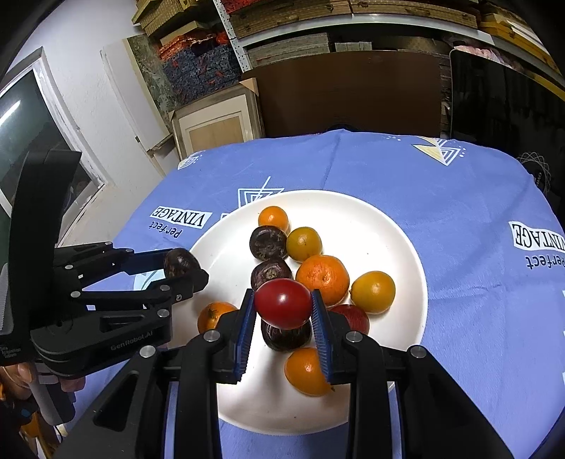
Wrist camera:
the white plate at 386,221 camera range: 8 in
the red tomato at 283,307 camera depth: 4 in
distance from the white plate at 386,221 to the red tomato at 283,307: 6 in
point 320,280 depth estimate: 7 in
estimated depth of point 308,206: 10 in
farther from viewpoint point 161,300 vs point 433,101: point 433,101
